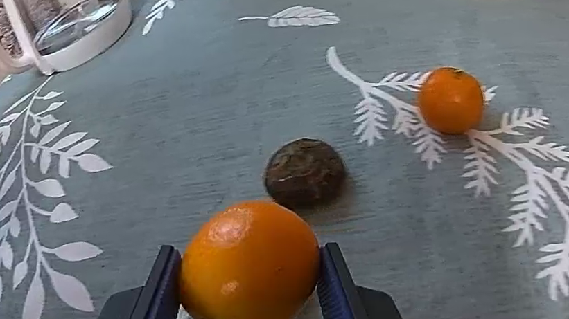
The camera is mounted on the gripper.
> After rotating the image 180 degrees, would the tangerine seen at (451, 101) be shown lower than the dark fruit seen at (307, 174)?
yes
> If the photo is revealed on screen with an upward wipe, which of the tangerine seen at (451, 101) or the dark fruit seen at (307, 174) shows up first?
the dark fruit
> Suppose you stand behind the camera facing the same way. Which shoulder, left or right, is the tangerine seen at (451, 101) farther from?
left
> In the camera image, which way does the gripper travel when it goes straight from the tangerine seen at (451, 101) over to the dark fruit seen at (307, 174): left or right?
left
